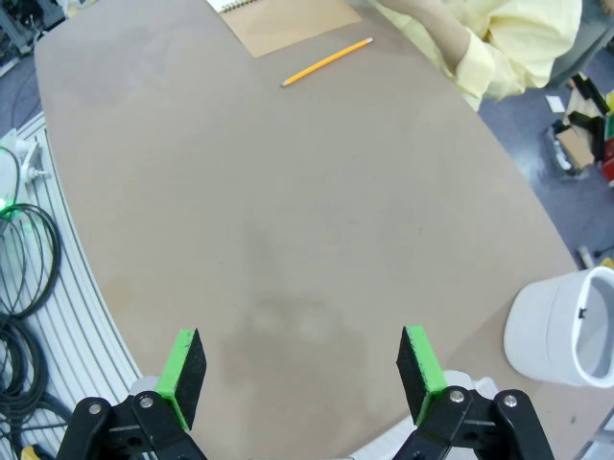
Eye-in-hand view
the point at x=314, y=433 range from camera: 0.361 meters
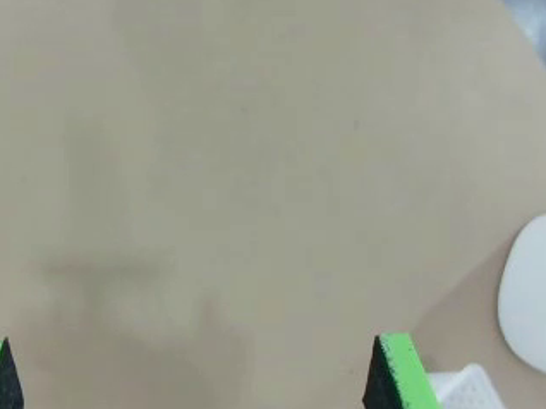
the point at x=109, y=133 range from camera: 0.423 meters
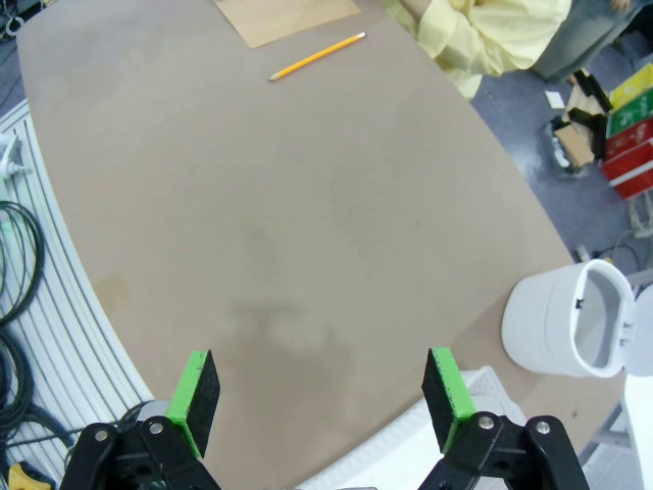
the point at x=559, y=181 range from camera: 1.631 meters
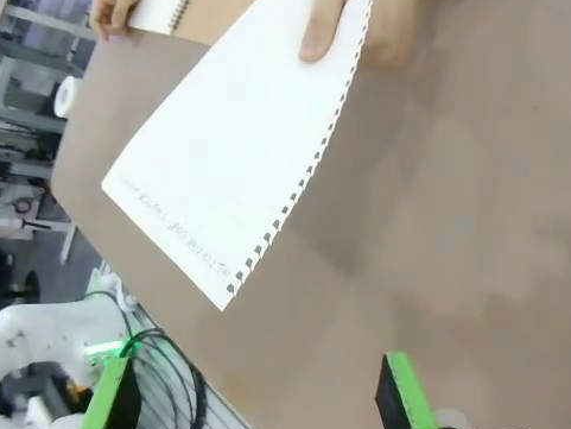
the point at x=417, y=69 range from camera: 0.349 meters
